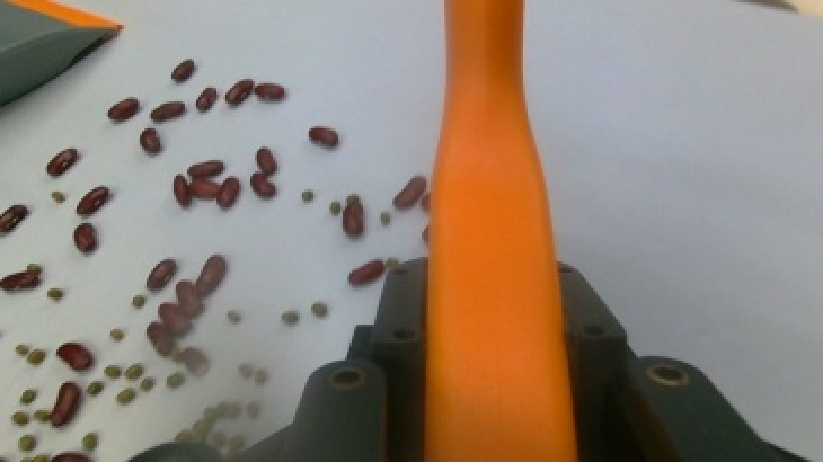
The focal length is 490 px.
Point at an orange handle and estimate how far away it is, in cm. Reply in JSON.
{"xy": [499, 422], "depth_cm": 7.2}
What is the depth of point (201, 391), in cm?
17.0
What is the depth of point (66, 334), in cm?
18.9
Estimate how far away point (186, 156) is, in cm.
22.9
